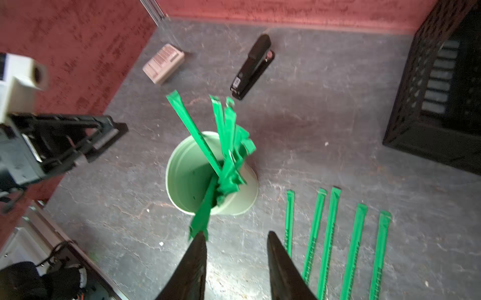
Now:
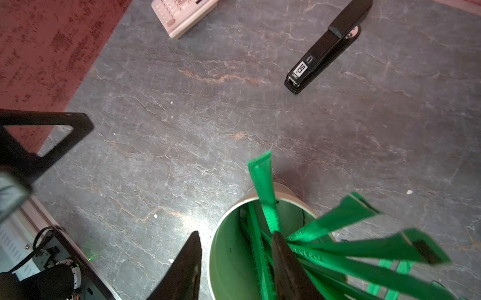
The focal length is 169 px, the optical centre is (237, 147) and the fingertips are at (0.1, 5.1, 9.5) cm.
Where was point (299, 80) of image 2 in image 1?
[239, 90]
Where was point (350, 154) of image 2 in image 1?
[282, 129]
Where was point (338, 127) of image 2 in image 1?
[271, 113]
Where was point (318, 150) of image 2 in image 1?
[260, 132]
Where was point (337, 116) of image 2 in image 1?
[269, 107]
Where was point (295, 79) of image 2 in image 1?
[235, 89]
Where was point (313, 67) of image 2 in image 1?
[246, 80]
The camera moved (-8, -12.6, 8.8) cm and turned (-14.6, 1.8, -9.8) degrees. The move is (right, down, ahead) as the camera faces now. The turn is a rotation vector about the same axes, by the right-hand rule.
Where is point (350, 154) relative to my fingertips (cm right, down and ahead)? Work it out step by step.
Match in image 1: (282, 129)
Lens distortion: small
Corrected for the turn = (282, 129) rotated by (14.6, -1.8, 9.8) degrees = (285, 92)
Shift in x = 285 - 350 = -65 px
Pixels from centre = 285 - 237 = 48 px
Depth = (focal length × move right - pixels from centre × move ahead) / shift = (169 × (-8) - 48 × 8.8) / (-65) = (-1352 - 422.4) / (-65) = -1774.4 / (-65) = 27.3 cm
Right of the camera = (x - centre x) × depth / focal length = (350 - 237) × 27.3 / 169 = 18.3 cm
Down from the camera = (y - centre y) × depth / focal length = (154 - 147) × 27.3 / 169 = 1.1 cm
From the fingertips = (right, down, depth) - fingertips = (18.3, 1.1, 27.3) - (0.1, 5.1, 9.5) = (18.2, -4.0, 17.8) cm
Between the fingers? no
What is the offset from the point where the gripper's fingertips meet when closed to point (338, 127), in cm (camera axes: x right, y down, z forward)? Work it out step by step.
Match in image 1: (271, 113)
Lens distortion: small
Corrected for the turn = (271, 113) rotated by (14.6, -1.8, 9.8) degrees = (278, 72)
Shift in x = 278 - 338 = -60 px
Pixels from centre = 278 - 237 = 41 px
Depth = (focal length × move right - pixels from centre × move ahead) / shift = (169 × (-8) - 41 × 8.8) / (-60) = (-1352 - 360.8) / (-60) = -1712.8 / (-60) = 28.5 cm
Right of the camera ≈ 17.1 cm
Down from the camera ≈ -3.2 cm
From the fingertips = (right, down, depth) - fingertips = (17.1, -3.2, 28.5) - (0.1, 5.1, 9.5) = (17.0, -8.3, 19.0) cm
Between the fingers? no
